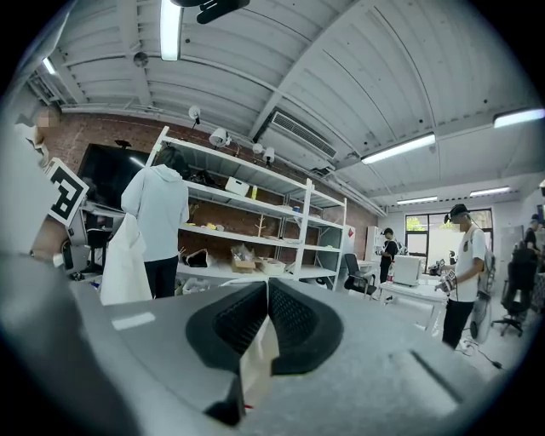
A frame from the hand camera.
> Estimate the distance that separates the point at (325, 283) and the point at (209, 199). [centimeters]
~240.0 cm
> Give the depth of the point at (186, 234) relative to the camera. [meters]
About 1.591 m.
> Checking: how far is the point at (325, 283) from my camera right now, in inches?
The depth is 81.1 in.
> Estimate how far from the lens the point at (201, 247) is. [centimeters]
It's roughly 166.7 cm from the lens.
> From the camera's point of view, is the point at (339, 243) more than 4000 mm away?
No
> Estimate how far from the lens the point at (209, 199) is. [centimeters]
Close to 170.1 cm.
